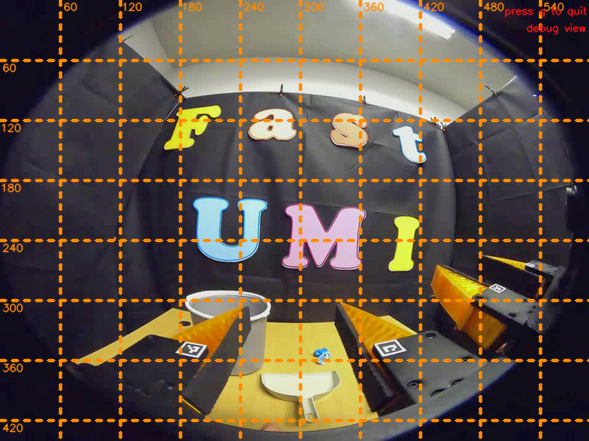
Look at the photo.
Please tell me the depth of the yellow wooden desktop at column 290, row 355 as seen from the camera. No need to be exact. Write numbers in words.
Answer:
Twenty inches.
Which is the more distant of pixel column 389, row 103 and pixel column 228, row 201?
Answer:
Pixel column 389, row 103.
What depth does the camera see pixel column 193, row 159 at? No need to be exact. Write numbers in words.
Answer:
Thirty inches.
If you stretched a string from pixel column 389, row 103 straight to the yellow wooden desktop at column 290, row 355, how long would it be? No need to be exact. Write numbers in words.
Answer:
Fifty-nine inches.
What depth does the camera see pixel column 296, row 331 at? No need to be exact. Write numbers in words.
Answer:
Twenty-eight inches.
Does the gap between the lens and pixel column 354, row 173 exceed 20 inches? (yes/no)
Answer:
Yes.
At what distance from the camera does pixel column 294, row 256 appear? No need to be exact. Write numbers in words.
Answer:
Thirty inches.
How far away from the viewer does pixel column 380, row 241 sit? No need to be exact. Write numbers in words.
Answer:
Thirty-two inches.
